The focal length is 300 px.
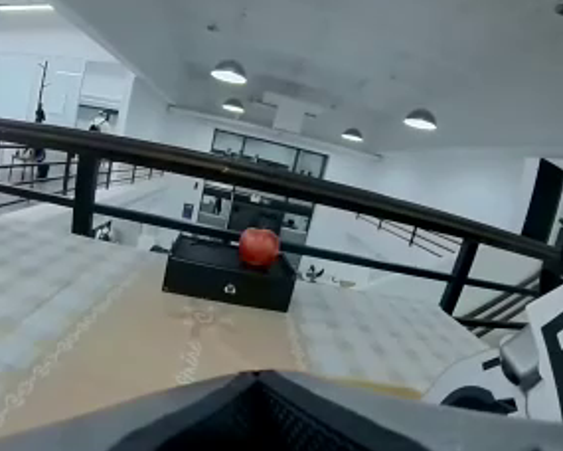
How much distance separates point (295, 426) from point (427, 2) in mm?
4525

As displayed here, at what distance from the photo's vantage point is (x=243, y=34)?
4.46 m

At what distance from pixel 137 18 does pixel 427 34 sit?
4015mm

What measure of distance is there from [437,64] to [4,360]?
18.145 ft

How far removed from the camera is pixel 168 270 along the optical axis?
0.51 m

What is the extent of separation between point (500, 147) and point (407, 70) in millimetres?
2059

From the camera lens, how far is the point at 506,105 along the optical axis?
4150 mm

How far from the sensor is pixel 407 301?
82.4cm

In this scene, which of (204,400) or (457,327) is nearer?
(204,400)

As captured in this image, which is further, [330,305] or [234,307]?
[330,305]

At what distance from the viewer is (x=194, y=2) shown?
3701 mm

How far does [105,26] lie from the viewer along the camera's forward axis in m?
2.87

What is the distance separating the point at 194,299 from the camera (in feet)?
1.71

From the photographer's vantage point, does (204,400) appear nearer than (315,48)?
Yes

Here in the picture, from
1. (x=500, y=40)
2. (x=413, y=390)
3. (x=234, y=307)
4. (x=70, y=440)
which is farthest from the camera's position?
(x=500, y=40)

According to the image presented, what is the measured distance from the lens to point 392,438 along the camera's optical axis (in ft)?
0.21

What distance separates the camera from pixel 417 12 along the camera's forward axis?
10.828 ft

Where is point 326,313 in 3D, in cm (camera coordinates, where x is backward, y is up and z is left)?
(-61.7, -18.5, -9.7)

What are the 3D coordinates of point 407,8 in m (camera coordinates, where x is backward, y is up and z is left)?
(-3.280, 2.793, -1.695)

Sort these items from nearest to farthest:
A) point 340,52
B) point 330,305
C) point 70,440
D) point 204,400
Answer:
1. point 70,440
2. point 204,400
3. point 330,305
4. point 340,52

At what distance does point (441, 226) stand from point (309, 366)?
2.811 feet

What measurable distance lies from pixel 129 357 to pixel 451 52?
520.5cm

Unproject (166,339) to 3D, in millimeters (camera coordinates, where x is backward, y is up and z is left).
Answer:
(-388, -162, 160)
